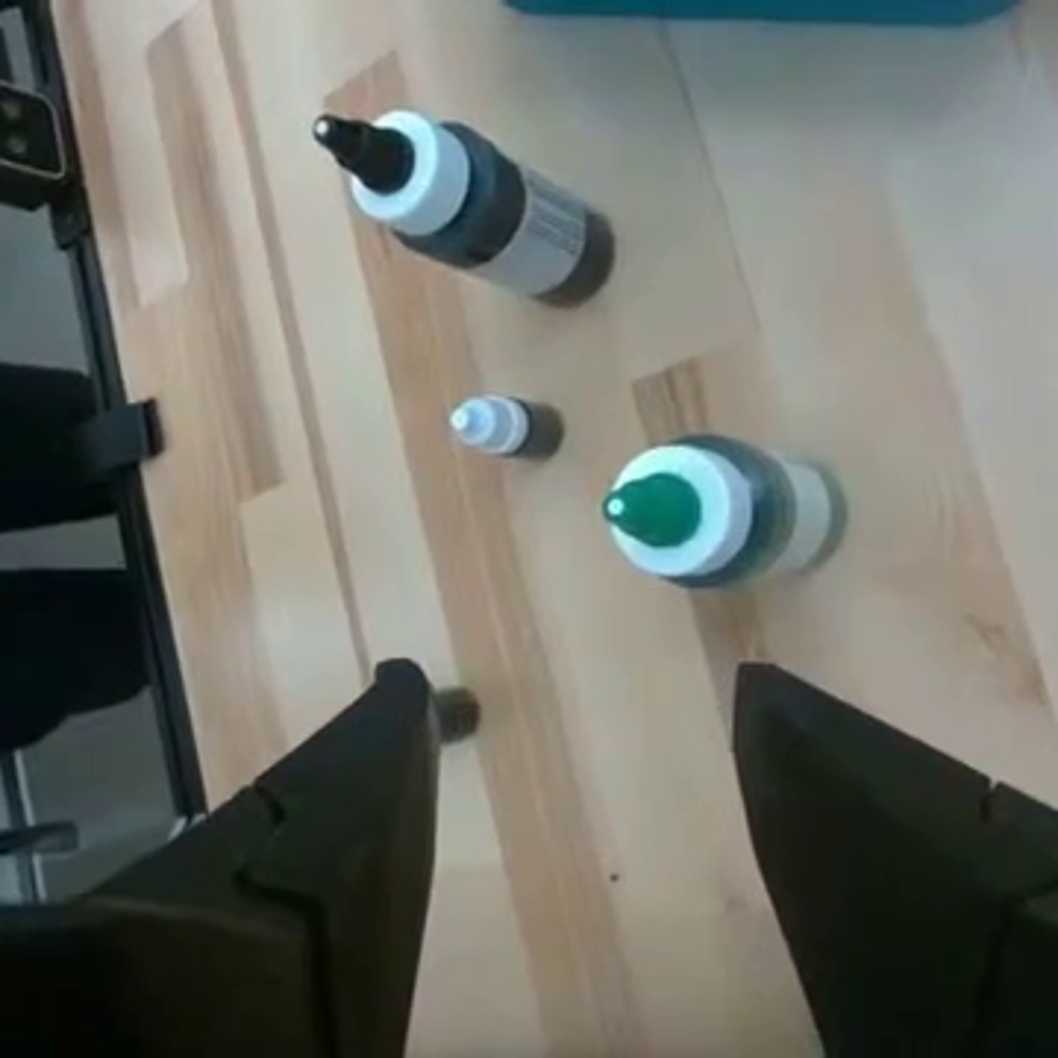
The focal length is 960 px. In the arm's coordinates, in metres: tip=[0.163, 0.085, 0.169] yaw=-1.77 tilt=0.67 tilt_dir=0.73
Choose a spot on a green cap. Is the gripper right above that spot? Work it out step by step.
Green cap: at (653, 504)
Spot straight below the gripper: (887, 614)
Error right in the image: about -0.026 m
Error up in the image: about 0.026 m
Image right, in the arm's axes = (cos(yaw), sin(yaw)) = (cos(-1.77), sin(-1.77)) = (-0.198, -0.980)
Image up, in the arm's axes = (-sin(yaw), cos(yaw)) = (0.980, -0.198)
Move = error right * image right + error up * image up = -0.026 * (-0.198, -0.980) + 0.026 * (0.980, -0.198) = (0.031, 0.020) m
New position = tip + move = (0.163, 0.085) + (0.031, 0.020) = (0.194, 0.105) m
Length of the move = sqrt(0.031^2 + 0.020^2) = 0.037 m
Lined up (within 0.02 m)? 0.037 >= 0.02, so no
